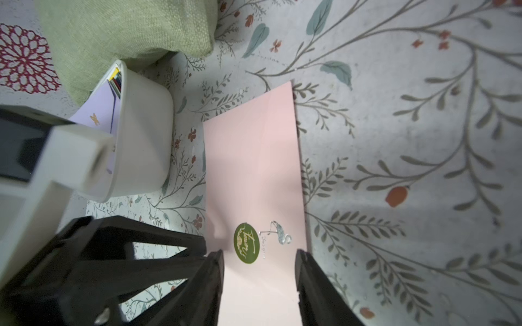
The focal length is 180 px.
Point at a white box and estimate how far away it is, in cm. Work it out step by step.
Pixel: (147, 135)
Edge pixels: (125, 195), (136, 73)
Apparent size = sqrt((136 - 125)**2 + (195 - 73)**2) = 122 px
Actual size ~ 13.2 cm
Depth = focal length * actual size / apparent size = 180 * 13.2 / 122 = 19.5 cm
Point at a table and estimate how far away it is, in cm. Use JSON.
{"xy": [395, 113], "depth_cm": 9.8}
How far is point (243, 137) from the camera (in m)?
0.167
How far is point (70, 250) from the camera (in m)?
0.103
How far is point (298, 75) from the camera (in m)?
0.138
